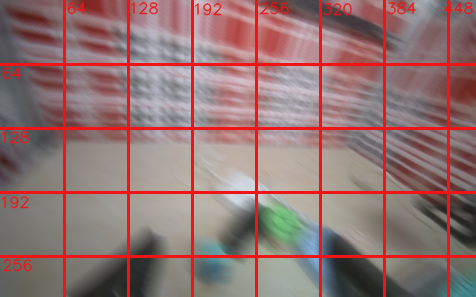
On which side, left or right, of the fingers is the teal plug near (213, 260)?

left

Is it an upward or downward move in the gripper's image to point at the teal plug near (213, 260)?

down

